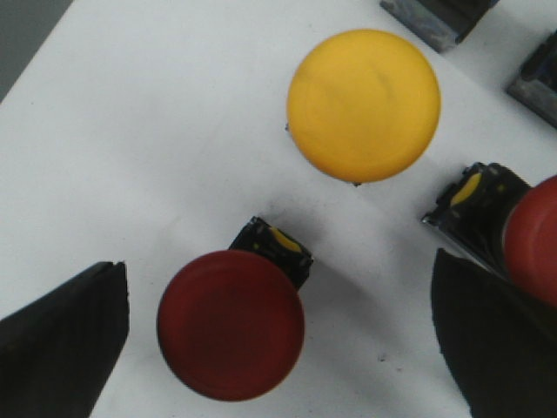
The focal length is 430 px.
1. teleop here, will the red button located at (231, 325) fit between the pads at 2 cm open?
no
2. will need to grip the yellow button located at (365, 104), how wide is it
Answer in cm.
roughly 3.8 cm
